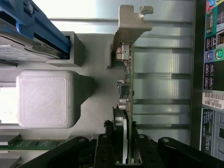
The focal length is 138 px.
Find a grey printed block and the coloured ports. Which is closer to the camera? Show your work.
Grey printed block: at (42, 101), depth ~ 6.3 cm
Coloured ports: at (211, 54), depth ~ 18.0 cm
Compare the depths: 6.3 < 18.0
Closer: grey printed block
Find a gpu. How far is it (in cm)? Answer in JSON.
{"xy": [128, 87], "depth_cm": 13.6}
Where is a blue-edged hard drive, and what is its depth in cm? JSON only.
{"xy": [21, 48], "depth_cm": 10.6}
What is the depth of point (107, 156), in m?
0.08
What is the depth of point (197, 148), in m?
0.20
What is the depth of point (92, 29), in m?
0.20
